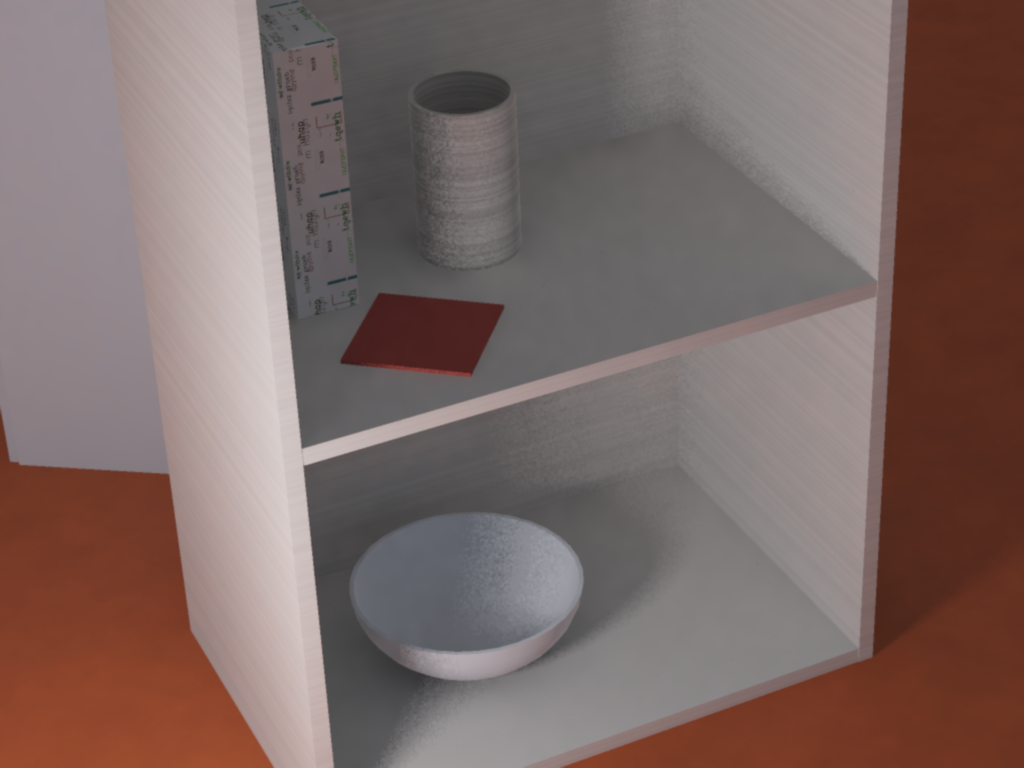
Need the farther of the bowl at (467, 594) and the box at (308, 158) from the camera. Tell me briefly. The bowl is the more distant one.
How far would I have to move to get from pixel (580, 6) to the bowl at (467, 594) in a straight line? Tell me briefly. approx 0.42 metres
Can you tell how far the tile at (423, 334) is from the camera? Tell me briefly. Roughly 1.47 metres.
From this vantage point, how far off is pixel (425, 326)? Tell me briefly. It's roughly 1.48 metres from the lens.
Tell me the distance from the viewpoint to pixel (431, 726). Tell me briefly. I'd estimate 1.62 metres.
